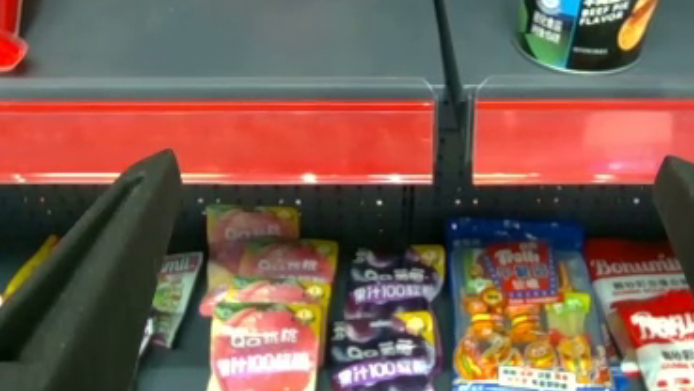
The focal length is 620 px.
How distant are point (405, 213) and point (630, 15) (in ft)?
1.573

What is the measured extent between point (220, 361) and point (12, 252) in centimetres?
37.4

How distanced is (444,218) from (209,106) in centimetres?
49.1

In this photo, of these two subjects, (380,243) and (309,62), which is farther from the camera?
(380,243)

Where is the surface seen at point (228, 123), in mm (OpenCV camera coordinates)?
(-56, -34, 299)

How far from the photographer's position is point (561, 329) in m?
0.625

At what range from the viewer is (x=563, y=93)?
28.9cm

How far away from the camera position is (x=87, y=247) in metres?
0.099

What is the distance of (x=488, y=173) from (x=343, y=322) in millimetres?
410

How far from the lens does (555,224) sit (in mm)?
728

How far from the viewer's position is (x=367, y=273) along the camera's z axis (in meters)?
0.709

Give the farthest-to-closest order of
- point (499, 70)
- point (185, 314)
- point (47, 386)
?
point (185, 314), point (499, 70), point (47, 386)

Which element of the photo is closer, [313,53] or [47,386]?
[47,386]

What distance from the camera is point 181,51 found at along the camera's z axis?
32.9cm

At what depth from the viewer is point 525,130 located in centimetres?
29.0

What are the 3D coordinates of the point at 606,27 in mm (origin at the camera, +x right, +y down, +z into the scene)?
(123, -79, 284)

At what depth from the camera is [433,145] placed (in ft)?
0.968

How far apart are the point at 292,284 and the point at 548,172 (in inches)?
17.11

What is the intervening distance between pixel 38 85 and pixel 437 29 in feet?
0.686

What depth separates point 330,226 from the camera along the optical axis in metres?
0.758

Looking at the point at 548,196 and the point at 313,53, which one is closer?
the point at 313,53

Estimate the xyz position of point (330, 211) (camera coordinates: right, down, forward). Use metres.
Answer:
(-0.018, 0.020, 0.753)

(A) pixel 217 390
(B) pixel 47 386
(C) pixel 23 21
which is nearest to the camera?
(B) pixel 47 386
